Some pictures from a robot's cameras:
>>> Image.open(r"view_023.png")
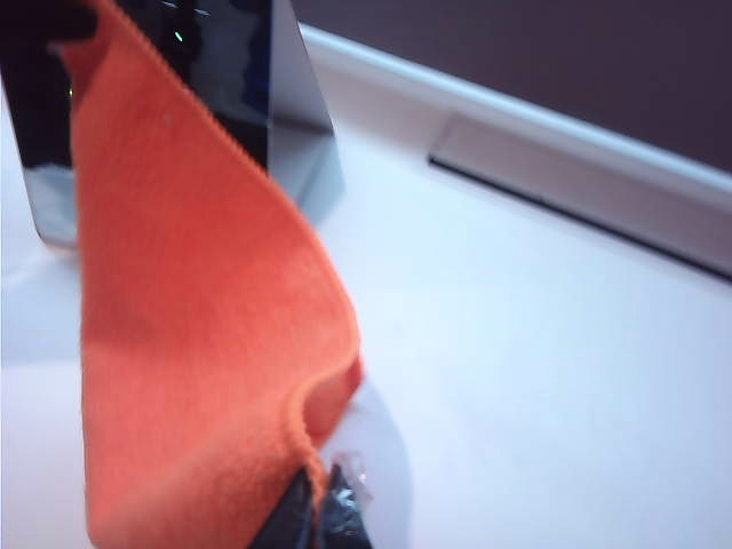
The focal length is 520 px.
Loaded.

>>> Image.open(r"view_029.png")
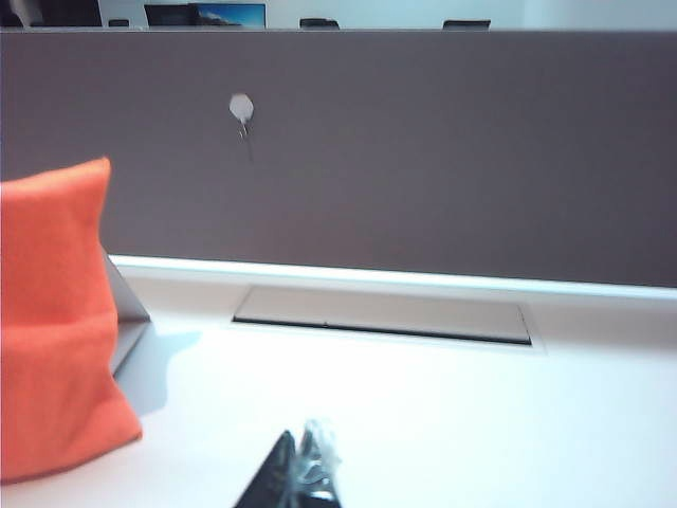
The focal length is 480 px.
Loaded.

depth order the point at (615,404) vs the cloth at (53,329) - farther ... point at (615,404)
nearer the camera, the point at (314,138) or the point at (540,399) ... point at (540,399)
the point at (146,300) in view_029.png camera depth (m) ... 0.666
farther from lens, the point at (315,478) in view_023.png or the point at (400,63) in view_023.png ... point at (400,63) in view_023.png
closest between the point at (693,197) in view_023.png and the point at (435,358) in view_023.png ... point at (435,358) in view_023.png
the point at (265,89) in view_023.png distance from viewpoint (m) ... 0.363
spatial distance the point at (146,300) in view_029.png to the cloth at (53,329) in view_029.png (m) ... 0.272
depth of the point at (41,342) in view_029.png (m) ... 0.387
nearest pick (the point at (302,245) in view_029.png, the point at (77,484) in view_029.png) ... point at (77,484) in view_029.png
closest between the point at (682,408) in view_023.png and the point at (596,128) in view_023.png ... point at (682,408) in view_023.png
